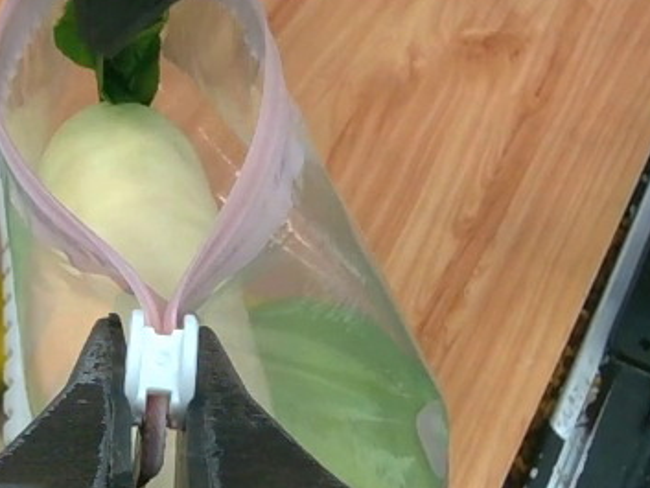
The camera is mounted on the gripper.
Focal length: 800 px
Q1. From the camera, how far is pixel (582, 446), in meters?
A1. Roughly 0.433 meters

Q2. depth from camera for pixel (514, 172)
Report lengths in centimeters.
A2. Roughly 50.7 centimeters

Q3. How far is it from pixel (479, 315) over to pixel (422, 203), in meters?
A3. Roughly 0.076 meters

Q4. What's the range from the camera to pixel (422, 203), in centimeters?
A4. Roughly 49.4 centimeters

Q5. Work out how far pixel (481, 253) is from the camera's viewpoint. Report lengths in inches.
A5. Roughly 18.9 inches

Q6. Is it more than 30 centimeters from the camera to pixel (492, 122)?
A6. Yes

